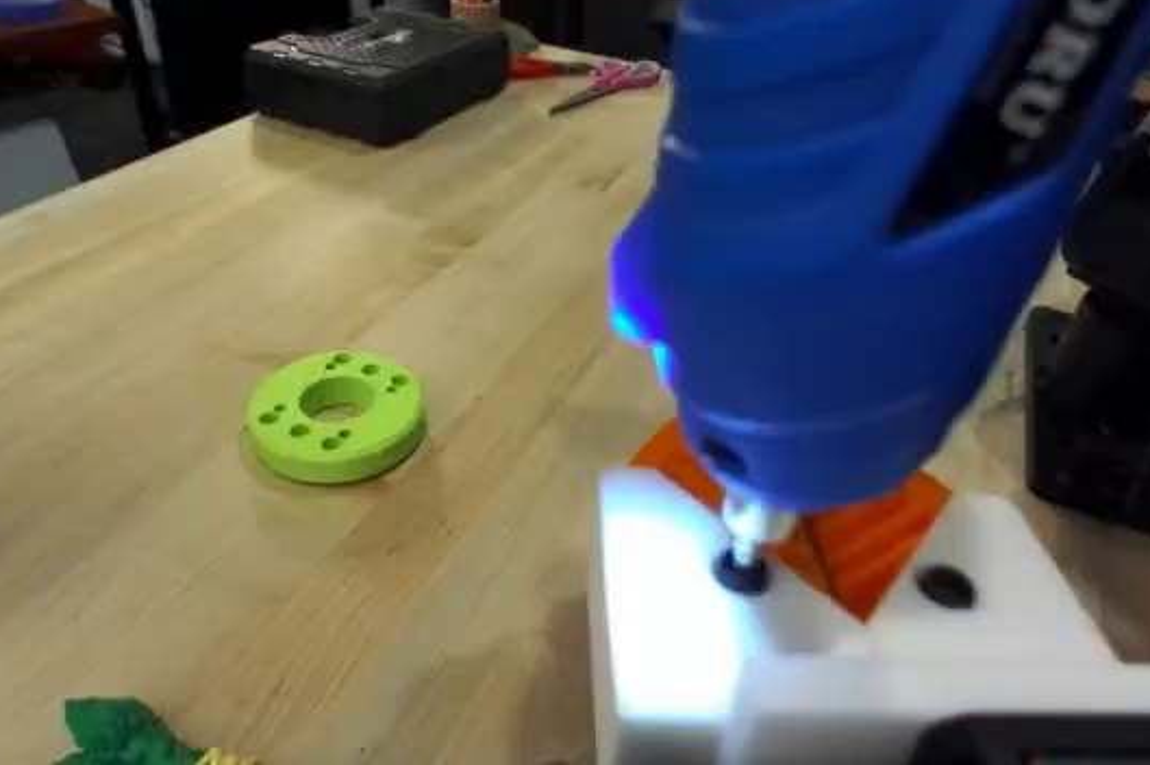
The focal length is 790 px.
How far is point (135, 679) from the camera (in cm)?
30.1
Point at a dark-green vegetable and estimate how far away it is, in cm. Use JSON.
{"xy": [116, 731], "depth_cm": 25.9}
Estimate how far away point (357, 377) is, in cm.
42.2
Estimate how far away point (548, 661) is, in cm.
31.8
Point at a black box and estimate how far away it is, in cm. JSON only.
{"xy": [375, 74], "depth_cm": 70.1}
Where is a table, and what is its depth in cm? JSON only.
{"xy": [201, 242], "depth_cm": 56.6}
